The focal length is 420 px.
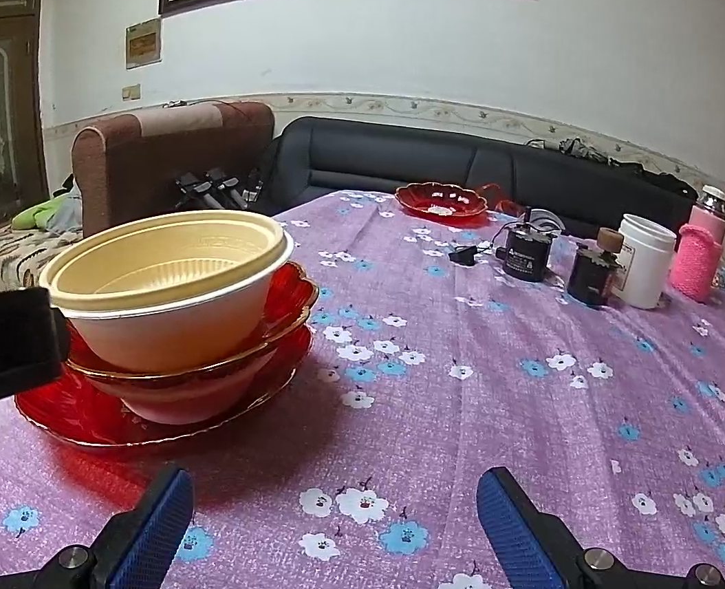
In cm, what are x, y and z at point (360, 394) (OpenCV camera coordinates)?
(-0.1, 6.8, 28.4)

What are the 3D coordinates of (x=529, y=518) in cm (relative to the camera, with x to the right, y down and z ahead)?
(4.1, 5.2, 8.5)

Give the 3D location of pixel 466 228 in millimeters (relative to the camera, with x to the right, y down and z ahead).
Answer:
(170, -112, 678)

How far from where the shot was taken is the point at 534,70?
148.7cm

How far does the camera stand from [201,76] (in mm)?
1959

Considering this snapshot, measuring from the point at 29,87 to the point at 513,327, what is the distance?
11.617 feet

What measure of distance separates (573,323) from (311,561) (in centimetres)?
34.8

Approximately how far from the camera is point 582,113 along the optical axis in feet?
4.878

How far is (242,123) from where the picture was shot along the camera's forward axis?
1681mm

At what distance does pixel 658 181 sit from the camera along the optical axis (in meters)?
1.349

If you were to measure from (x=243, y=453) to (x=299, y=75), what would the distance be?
1.976 meters

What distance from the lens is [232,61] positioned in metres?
1.875

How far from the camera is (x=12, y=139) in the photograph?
2.158 m

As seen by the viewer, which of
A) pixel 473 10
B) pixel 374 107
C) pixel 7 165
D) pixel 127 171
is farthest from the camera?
pixel 7 165

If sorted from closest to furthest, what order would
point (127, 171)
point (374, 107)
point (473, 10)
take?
point (127, 171) < point (473, 10) < point (374, 107)

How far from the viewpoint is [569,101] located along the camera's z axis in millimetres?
1488

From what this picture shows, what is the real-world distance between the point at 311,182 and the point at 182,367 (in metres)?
1.590

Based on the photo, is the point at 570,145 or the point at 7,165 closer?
the point at 570,145

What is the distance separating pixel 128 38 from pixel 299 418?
2.769 m

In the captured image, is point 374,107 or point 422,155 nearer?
point 422,155

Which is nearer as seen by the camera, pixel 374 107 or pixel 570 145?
pixel 570 145

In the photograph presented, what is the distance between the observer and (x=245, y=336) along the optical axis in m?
0.204

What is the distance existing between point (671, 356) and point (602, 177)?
4.216 ft
